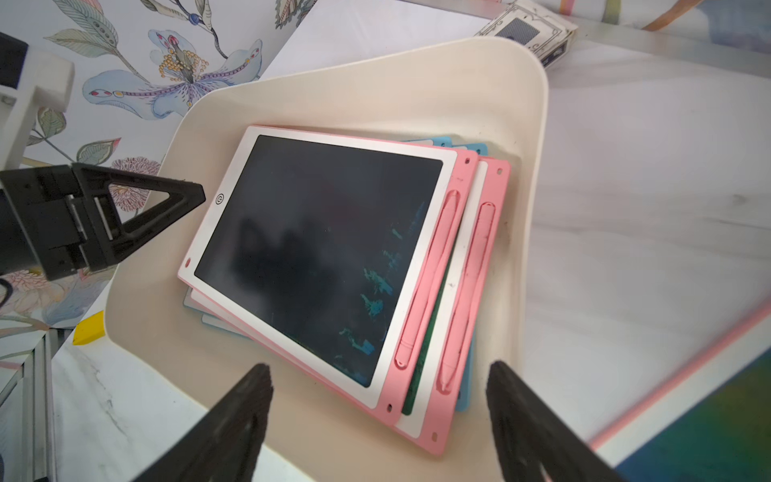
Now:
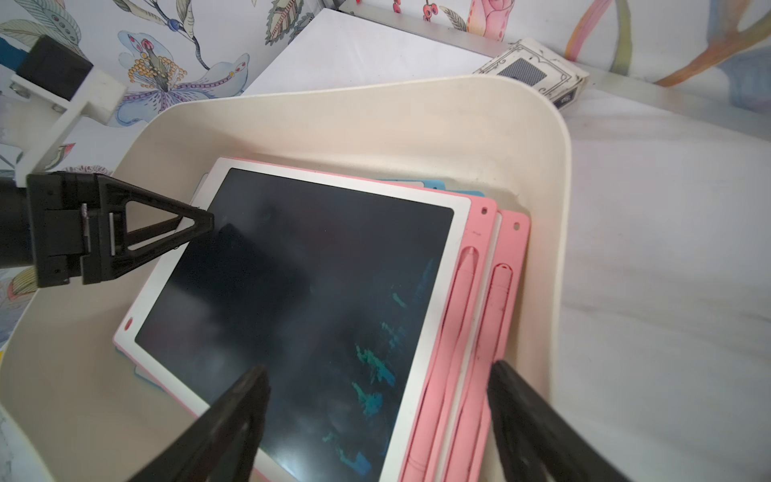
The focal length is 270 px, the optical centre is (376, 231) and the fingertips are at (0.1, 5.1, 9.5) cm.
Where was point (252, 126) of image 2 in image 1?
[275, 105]
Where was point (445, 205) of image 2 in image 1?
[436, 157]
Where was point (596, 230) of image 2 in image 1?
[582, 165]
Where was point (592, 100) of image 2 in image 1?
[584, 50]
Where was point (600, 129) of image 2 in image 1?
[589, 77]
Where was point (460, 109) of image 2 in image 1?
[462, 71]
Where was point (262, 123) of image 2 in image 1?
[283, 101]
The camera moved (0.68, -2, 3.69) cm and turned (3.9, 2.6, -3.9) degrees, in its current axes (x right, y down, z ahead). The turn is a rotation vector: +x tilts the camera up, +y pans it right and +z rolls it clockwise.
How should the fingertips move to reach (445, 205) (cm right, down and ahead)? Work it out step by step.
In image 1: (436, 157)
Lens distortion: small, but non-square pixels can throw off triangulation
Depth by eye: about 17.0 cm
Right of the camera = (x - centre x) * depth / focal length = (445 - 376) * 17.0 / 270 = 4.3 cm
Down from the camera = (y - centre y) * depth / focal length = (205 - 231) * 17.0 / 270 = -1.6 cm
Offset = (right, down, depth) - fingertips = (4.3, -1.6, 17.0) - (0.1, 5.1, 9.5) = (4.2, -6.7, 7.5) cm
Between the fingers? no
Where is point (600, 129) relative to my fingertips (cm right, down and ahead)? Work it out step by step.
In image 1: (589, 77)
Lens distortion: small
Corrected for the turn = (589, 77) rotated by (-3.9, -2.6, 3.9) degrees = (572, 118)
Parallax in x = 572 - 600 = -28 px
Pixels from centre = 572 - 376 = 196 px
Depth = (focal length * move right - pixels from centre * move ahead) / parallax = (270 * 0.68 - 196 * 3.69) / (-28) = (183.6 - 723.24) / (-28) = -539.64 / (-28) = 19.3 cm
Right of the camera: about 16.1 cm
Down from the camera: about -6.8 cm
Offset = (right, down, depth) - fingertips = (16.1, -6.8, 19.3) - (0.1, 5.1, 9.5) = (16.0, -11.9, 9.8) cm
Between the fingers? no
